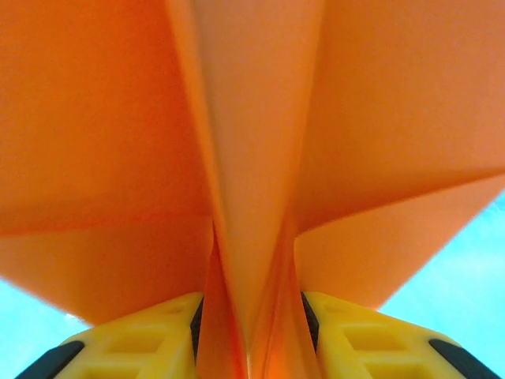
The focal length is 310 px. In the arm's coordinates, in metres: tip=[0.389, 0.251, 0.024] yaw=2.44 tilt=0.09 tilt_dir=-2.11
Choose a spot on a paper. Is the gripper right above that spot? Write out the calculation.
Paper: at (252, 142)
Spot straight below the gripper: (253, 301)
Gap right in the picture: about 0.000 m
Gap up in the picture: about 0.048 m
Picture right, in the arm's axes = (cos(yaw), sin(yaw)) = (cos(2.44), sin(2.44)) = (-0.764, 0.645)
Picture up, in the arm's axes = (-sin(yaw), cos(yaw)) = (-0.645, -0.764)
Move = gap right * picture right + gap up * picture up = 0.000 * (-0.764, 0.645) + 0.048 * (-0.645, -0.764) = (-0.031, -0.037) m
Target = tip + move = (0.389, 0.251) + (-0.031, -0.037) = (0.358, 0.214) m
Distance to move = sqrt((-0.031)^2 + (-0.037)^2) = 0.048 m
Lined up (within 0.02 m)? 0.048 >= 0.02, so no
